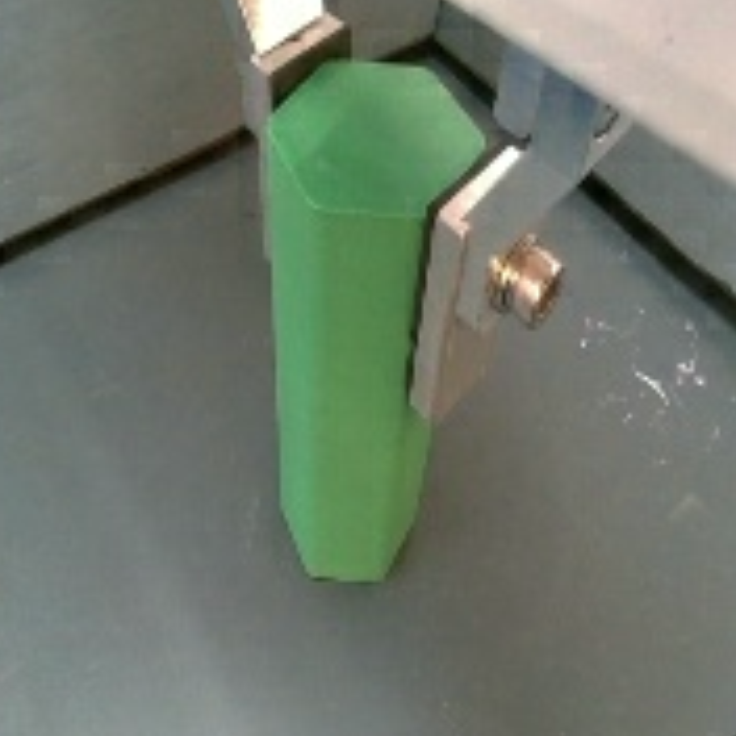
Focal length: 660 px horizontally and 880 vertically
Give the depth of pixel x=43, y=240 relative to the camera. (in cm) 26.3 cm.
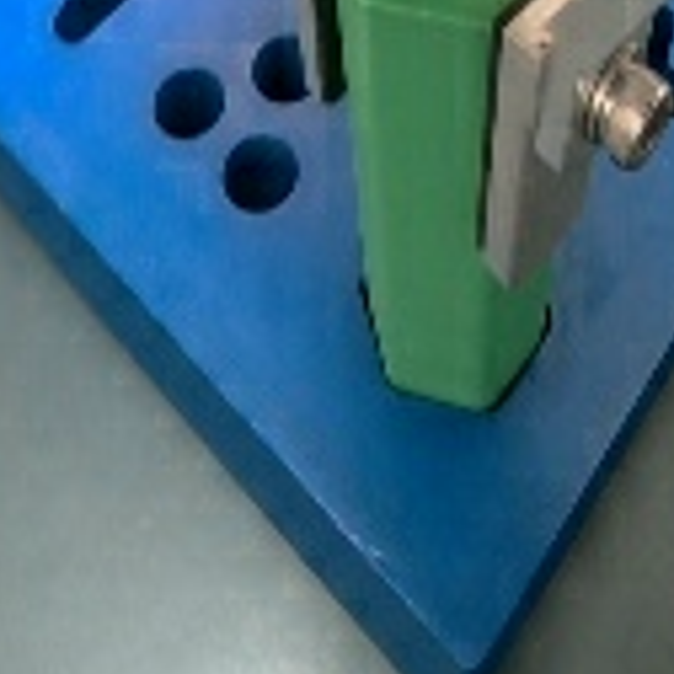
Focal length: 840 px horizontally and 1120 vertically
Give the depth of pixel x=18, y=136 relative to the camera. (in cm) 22.5 cm.
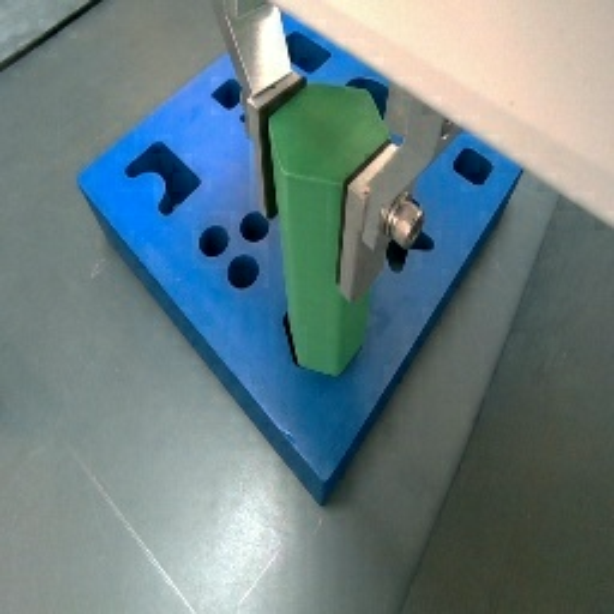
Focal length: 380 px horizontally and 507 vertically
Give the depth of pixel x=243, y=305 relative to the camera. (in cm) 21.9 cm.
